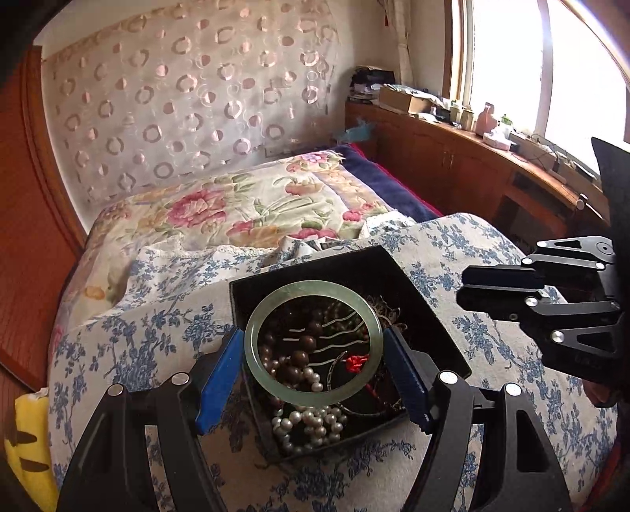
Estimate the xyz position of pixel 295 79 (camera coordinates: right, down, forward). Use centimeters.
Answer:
(-14.8, -146.4, 146.2)

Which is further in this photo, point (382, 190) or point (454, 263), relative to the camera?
point (382, 190)

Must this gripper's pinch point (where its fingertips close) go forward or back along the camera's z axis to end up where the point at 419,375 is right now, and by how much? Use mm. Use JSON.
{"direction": "back", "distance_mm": 55}

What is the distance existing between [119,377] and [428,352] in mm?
276

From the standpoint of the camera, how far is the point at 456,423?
0.166 ft

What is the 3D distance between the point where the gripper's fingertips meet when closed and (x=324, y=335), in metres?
0.066

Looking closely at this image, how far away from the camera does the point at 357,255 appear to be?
0.194 m

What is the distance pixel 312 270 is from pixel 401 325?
8.5 cm

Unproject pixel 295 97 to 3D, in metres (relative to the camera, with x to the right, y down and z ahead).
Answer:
(-0.148, -1.350, 1.569)

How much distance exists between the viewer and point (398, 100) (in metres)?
1.306

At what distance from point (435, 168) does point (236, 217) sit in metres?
1.203

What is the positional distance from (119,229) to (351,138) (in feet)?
5.022

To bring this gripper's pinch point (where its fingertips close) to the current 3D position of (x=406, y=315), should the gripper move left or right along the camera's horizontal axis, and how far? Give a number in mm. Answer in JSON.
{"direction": "right", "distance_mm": 72}

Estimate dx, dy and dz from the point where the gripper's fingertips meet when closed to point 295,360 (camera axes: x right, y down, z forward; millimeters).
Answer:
(-14, 32, 35)

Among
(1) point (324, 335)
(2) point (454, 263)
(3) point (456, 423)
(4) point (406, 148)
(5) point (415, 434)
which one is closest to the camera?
(3) point (456, 423)

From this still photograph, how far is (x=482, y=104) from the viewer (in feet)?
3.813

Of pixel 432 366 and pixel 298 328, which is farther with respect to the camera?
pixel 298 328

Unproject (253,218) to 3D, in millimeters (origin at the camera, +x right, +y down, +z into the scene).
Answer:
(-217, -177, 835)

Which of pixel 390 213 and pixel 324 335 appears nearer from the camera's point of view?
pixel 324 335

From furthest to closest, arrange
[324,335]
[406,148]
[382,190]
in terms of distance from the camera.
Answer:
[406,148] → [382,190] → [324,335]

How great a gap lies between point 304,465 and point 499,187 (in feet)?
4.461

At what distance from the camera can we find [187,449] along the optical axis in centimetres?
4.3

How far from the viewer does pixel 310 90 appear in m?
1.564

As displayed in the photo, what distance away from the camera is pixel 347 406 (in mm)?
152

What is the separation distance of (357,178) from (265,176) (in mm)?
432

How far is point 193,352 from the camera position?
0.188 meters

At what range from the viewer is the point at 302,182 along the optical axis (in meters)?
1.034
